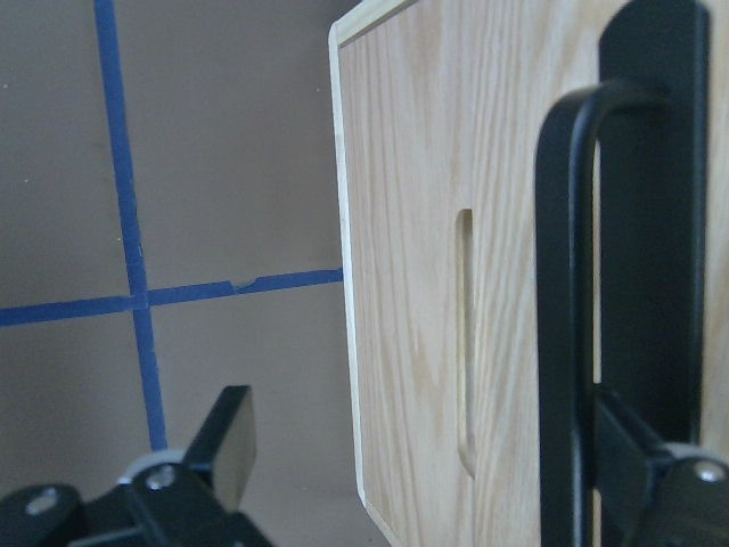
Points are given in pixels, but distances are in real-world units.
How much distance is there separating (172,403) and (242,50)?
222 millimetres

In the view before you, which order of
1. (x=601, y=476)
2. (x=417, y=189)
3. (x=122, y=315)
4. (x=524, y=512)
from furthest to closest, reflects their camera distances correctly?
(x=122, y=315)
(x=417, y=189)
(x=524, y=512)
(x=601, y=476)

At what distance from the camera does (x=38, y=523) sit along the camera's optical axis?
88 mm

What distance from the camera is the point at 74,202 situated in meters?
0.296

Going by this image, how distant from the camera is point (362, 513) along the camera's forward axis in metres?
0.407

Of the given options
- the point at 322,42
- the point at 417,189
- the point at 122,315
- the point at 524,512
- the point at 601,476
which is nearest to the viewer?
the point at 601,476

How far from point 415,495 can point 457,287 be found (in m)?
0.139

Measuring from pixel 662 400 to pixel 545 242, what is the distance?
0.055 metres

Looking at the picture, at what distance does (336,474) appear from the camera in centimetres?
39.2

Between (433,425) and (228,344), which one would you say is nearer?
(433,425)

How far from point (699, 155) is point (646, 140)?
0.014 m

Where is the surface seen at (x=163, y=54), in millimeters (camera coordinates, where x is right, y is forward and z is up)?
(-119, 302, 124)

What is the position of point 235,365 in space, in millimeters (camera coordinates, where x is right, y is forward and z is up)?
(-91, 348, -61)

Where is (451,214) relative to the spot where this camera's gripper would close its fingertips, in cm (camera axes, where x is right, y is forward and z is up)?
(2.2, 7.2, 6.3)

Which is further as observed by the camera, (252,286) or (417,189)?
(252,286)

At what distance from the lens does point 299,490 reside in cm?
38.2

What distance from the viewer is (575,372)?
12.6 cm

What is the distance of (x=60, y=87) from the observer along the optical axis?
0.934ft

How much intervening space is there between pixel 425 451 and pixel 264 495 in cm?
14.8

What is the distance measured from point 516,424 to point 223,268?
0.678ft

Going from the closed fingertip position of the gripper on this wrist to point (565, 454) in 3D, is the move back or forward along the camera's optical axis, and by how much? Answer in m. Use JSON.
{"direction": "back", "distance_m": 0.028}

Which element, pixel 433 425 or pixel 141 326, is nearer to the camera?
pixel 433 425

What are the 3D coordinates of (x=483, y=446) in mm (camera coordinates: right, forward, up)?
(47, 231, -75)

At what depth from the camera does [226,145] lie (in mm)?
324

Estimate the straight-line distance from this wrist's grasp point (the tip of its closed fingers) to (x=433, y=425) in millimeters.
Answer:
121

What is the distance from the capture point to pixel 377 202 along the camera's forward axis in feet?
0.992

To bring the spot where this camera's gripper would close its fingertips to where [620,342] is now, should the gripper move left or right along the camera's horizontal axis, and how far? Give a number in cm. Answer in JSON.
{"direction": "right", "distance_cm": 5.7}
